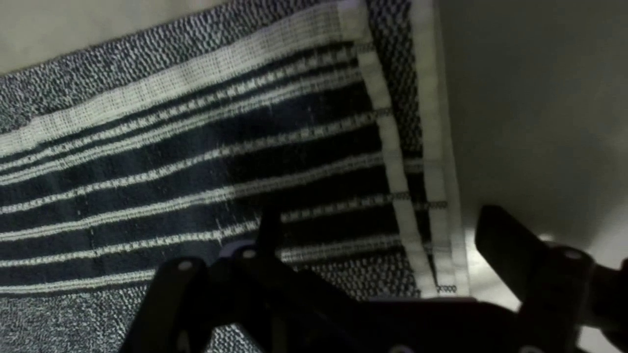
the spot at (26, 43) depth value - 0.22 m
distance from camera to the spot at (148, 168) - 0.19 m
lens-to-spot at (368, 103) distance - 0.14 m
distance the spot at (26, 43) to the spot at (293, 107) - 0.19 m
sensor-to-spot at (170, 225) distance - 0.20 m
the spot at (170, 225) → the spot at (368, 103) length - 0.13 m
